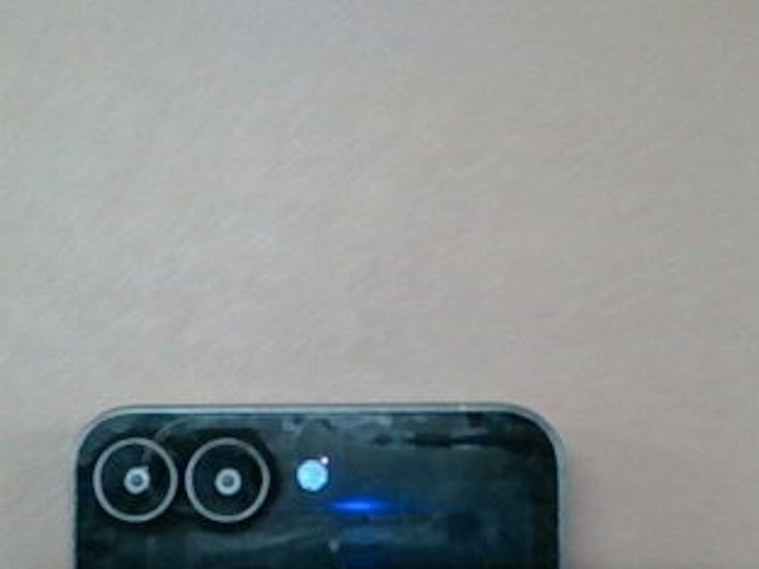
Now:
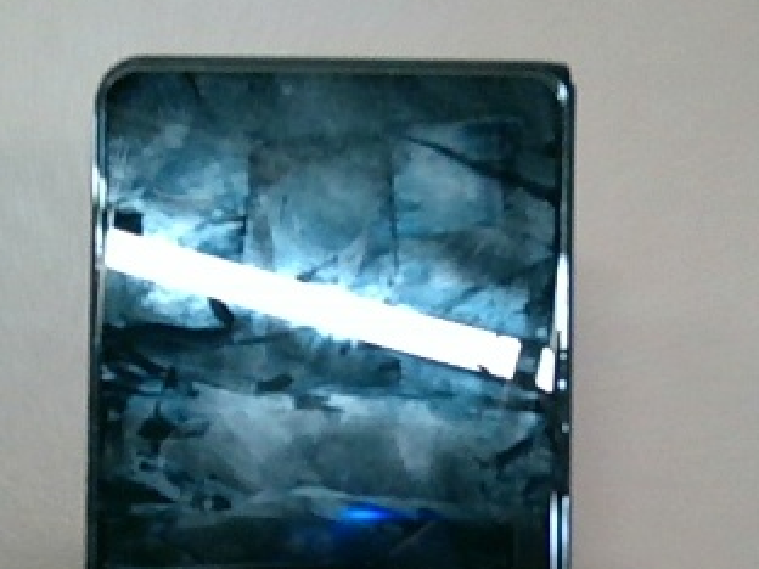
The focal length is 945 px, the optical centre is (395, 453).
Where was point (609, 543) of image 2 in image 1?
out of view
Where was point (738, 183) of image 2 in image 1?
out of view
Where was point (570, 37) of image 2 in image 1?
out of view
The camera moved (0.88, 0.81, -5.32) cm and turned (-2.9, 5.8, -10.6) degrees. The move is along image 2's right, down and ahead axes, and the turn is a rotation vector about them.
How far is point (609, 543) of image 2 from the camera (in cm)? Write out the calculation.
Same point in image 1: out of view, so can't triangulate
Estimated depth ~ 22.1 cm
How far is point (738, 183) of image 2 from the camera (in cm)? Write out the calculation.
Same point in image 1: out of view, so can't triangulate
Estimated depth ~ 21.9 cm
